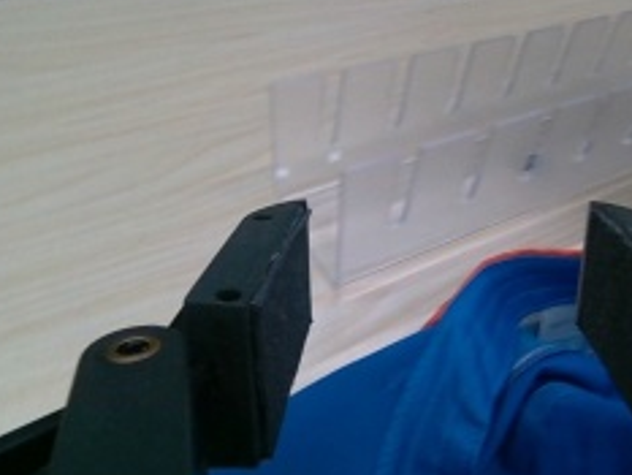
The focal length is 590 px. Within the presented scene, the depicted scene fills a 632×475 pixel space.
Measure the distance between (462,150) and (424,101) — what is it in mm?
74

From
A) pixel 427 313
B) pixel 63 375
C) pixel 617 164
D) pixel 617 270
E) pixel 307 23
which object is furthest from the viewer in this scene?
pixel 307 23

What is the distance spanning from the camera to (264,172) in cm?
32.8

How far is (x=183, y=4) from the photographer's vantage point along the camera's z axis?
46.9cm

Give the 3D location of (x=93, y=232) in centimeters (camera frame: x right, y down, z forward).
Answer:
(-10.2, -0.2, 29.3)

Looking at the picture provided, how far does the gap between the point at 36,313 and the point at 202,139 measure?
13.2 cm

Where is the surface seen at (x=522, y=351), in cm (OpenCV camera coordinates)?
(7.7, 4.2, 21.0)

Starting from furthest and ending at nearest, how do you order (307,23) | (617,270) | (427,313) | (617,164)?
(307,23) > (617,164) > (427,313) > (617,270)

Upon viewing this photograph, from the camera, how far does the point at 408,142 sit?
0.32m

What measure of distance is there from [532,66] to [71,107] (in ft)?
0.88

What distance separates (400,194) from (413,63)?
82 millimetres

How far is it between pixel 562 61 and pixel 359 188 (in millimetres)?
193

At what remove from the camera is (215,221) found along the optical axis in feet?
0.99

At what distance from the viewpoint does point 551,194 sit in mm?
304

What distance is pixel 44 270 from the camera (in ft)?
0.91

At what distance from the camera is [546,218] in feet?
1.00

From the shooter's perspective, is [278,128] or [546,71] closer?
[278,128]

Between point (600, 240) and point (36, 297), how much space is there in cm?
23.7

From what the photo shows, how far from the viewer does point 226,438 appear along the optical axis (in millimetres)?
84

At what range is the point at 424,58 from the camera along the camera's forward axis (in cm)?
28.9

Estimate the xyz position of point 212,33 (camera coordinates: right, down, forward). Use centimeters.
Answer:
(-7.1, -14.5, 43.9)

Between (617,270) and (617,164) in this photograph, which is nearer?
(617,270)
